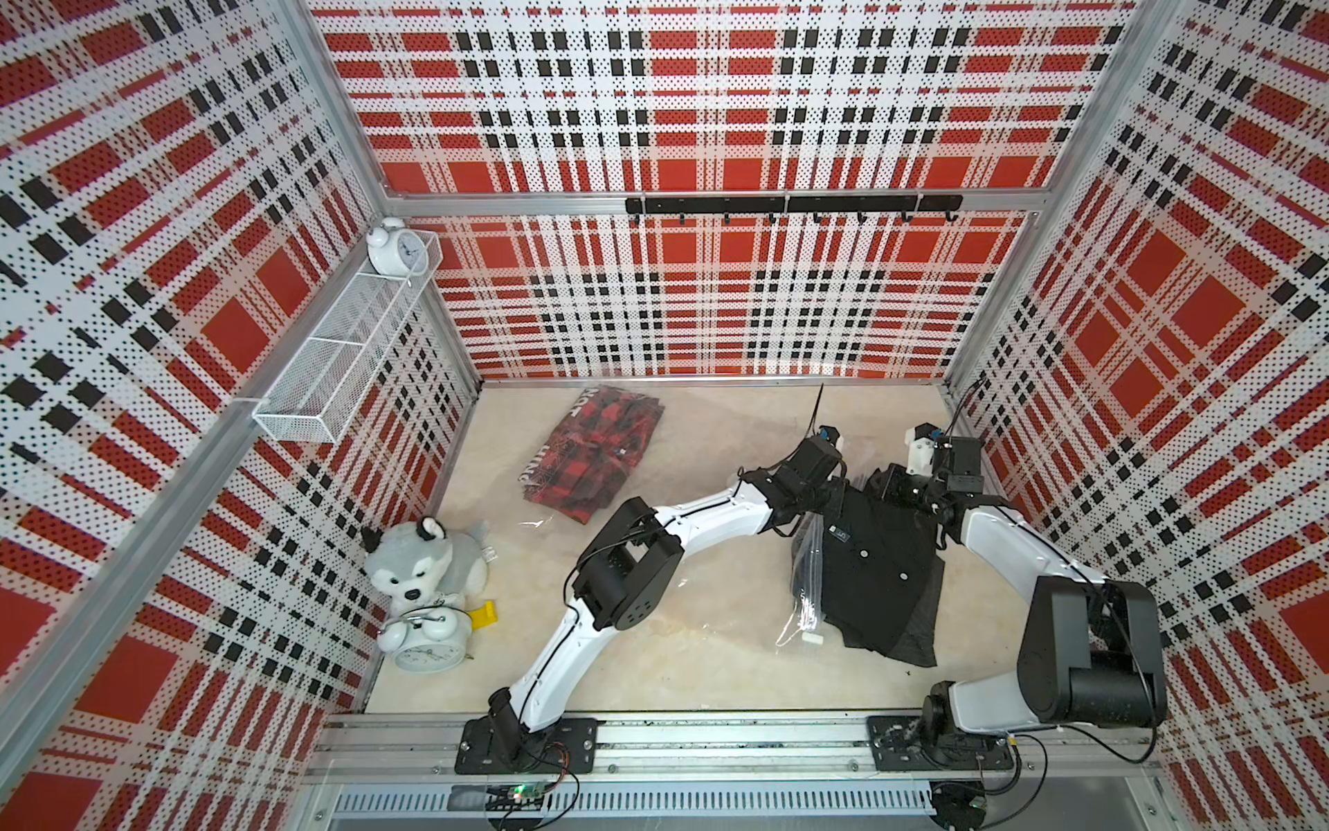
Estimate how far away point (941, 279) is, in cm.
107.1
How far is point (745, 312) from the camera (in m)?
1.153
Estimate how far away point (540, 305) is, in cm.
112.0
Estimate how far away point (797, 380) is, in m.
1.322
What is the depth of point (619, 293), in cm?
110.7
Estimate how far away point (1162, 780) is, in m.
0.724
